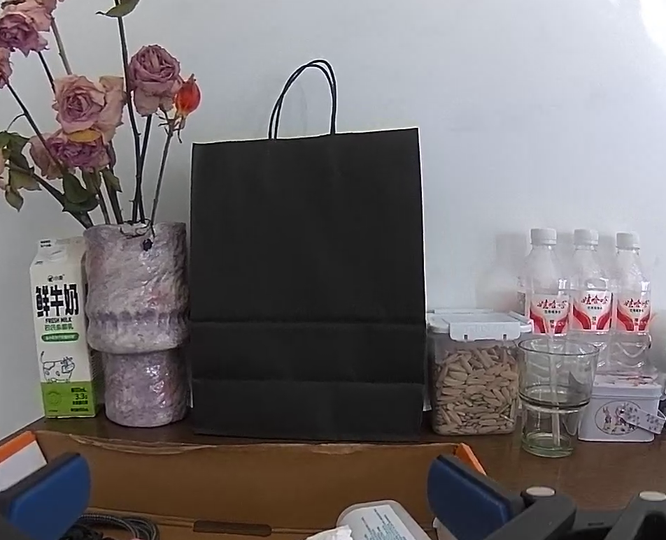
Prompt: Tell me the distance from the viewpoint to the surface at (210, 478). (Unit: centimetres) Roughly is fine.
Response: 34

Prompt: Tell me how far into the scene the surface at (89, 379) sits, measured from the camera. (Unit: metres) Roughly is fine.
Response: 0.59

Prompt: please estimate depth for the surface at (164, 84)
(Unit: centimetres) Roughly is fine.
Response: 48

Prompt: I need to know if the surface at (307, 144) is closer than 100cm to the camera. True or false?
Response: true

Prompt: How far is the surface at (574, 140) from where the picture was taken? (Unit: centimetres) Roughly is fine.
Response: 61

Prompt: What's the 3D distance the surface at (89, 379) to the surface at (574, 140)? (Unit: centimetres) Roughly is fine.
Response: 69

